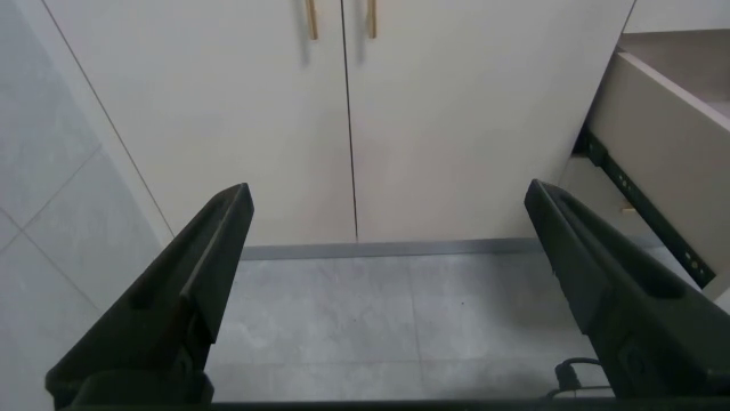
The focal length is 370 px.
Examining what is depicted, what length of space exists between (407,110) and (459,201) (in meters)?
0.255

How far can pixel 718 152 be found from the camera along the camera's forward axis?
0.434 meters

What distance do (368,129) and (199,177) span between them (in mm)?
346

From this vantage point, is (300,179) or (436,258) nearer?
(300,179)

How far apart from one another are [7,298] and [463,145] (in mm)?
724

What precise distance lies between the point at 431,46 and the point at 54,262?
652mm

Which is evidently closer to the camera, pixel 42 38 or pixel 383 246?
pixel 42 38

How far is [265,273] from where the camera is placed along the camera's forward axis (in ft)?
3.163

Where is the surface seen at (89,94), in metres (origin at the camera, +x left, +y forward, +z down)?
(0.443, 0.592, -0.189)

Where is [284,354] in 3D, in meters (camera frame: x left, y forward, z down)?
(0.176, 0.821, 0.318)

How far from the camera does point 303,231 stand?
0.852 m

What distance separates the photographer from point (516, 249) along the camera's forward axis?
99.1 cm

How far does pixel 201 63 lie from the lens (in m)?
0.570

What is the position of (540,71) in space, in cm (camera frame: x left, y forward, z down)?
(-28.8, 60.1, -22.8)

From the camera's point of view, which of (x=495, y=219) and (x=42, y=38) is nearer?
(x=42, y=38)

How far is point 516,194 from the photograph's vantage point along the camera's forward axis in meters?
0.790

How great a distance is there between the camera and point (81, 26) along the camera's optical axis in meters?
0.524

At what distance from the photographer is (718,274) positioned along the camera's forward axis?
44.8 centimetres

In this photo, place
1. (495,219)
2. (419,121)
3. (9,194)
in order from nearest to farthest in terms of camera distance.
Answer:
(9,194), (419,121), (495,219)

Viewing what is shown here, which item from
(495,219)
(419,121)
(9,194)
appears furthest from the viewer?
(495,219)

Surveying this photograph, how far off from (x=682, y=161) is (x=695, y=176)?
0.026 m

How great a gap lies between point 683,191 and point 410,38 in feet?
1.425

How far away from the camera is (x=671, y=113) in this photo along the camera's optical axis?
49.5 cm
